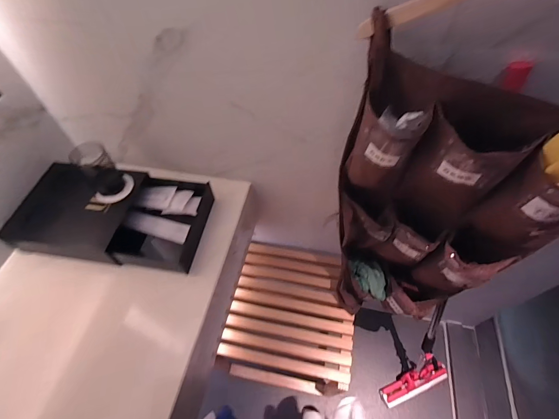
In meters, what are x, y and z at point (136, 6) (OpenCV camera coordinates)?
(-0.252, -0.357, 0.519)

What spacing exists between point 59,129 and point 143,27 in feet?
1.434

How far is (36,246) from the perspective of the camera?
75.1 cm

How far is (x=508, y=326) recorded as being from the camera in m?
1.302

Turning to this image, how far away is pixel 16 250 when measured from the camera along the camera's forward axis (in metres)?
0.709

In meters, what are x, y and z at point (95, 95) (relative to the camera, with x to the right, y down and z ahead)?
(-0.419, -0.260, 0.671)

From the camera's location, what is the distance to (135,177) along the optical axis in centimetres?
74.3

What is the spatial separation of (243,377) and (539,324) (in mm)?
1264

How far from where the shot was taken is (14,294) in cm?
68.2

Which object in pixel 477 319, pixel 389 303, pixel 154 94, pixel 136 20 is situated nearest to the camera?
pixel 136 20

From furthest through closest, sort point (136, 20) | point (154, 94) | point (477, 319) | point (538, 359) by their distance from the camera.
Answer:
point (477, 319)
point (538, 359)
point (154, 94)
point (136, 20)

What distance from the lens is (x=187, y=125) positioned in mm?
707

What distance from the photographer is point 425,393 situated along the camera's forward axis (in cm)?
118.4

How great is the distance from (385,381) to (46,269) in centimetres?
126.5

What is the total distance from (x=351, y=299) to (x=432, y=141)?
582 mm

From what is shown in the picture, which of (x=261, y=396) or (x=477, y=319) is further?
(x=477, y=319)

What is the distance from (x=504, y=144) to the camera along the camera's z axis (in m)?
0.446

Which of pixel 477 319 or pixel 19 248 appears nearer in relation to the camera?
pixel 19 248

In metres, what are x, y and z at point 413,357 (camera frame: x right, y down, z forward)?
(0.566, 0.630, 1.261)

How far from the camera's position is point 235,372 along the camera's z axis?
1252 mm

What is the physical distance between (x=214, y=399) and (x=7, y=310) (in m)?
0.823

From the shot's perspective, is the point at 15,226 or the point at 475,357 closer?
the point at 15,226

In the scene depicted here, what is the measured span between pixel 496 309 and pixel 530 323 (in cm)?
12.2
